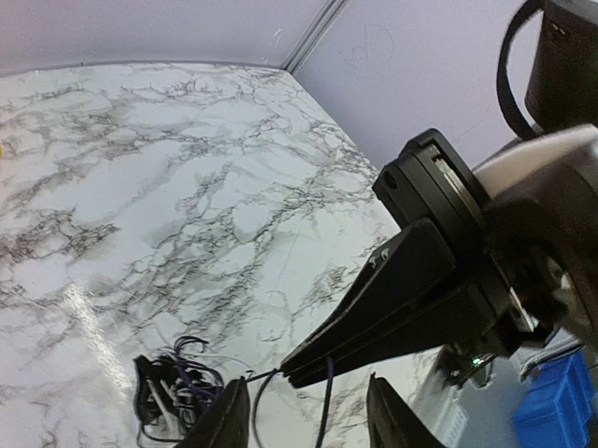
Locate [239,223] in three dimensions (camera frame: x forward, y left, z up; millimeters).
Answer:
(392, 82, 9)

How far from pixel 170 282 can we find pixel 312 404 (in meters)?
0.198

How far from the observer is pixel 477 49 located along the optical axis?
518 mm

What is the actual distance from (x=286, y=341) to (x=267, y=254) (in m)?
0.111

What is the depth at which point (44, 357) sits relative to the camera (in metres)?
0.188

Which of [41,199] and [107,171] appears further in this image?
[107,171]

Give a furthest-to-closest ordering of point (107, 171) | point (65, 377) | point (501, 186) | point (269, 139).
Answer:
point (269, 139)
point (107, 171)
point (65, 377)
point (501, 186)

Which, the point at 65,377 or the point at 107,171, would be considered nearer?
the point at 65,377

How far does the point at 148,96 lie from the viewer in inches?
16.71

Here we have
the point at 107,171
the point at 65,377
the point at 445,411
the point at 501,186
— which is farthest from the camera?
the point at 445,411

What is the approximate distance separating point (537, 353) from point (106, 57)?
111.2 cm

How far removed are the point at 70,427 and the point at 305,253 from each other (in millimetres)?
343

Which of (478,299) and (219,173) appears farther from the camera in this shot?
(219,173)

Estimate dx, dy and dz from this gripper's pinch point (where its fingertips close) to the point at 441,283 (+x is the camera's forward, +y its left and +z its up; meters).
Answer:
(0.011, -0.047, 0.034)

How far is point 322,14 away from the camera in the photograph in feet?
2.202

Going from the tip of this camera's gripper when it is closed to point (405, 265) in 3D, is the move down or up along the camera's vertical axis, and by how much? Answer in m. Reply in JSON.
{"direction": "up", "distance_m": 0.041}

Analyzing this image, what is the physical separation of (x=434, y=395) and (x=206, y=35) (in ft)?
2.525

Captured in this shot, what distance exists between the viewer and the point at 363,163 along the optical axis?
26.56 inches

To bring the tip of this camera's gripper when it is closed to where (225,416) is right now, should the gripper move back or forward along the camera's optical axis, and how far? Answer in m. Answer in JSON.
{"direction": "back", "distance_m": 0.024}

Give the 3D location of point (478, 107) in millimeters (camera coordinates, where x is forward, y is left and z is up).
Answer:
(561, -366, 258)

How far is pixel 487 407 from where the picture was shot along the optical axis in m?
0.459

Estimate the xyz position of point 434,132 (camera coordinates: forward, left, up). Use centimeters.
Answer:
(11.2, -5.1, 3.8)

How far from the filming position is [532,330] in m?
0.101

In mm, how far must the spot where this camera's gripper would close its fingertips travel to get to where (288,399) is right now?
237

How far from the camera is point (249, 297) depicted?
0.341m

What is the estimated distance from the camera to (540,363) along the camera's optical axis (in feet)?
1.913

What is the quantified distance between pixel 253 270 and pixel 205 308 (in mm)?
80
